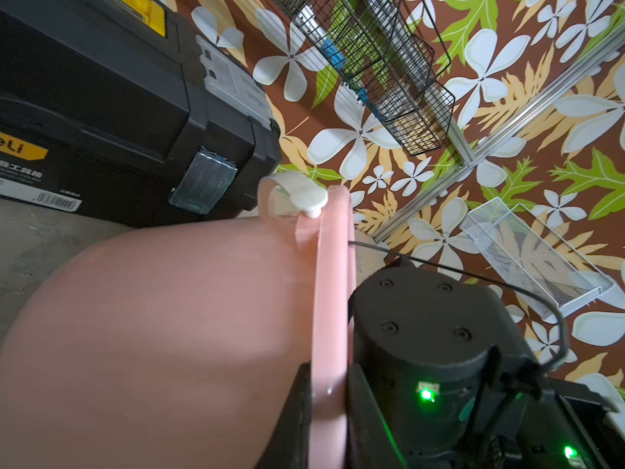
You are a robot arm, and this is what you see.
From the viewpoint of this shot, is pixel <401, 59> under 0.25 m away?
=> no
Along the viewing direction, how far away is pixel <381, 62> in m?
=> From the look of it, pixel <381, 62> is 0.512 m from the camera.
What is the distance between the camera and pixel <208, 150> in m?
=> From the viewpoint of this photo, pixel <208, 150> is 0.282 m away.
